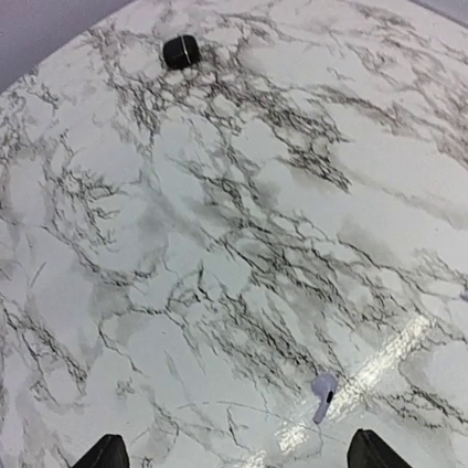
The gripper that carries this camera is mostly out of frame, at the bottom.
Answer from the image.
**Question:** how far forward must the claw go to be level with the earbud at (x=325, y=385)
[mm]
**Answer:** I'd say 112 mm.

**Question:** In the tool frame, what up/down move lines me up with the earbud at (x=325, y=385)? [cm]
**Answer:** Shift 8.4 cm down.

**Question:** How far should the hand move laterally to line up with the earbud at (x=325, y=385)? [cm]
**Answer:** Roughly 5.7 cm right.

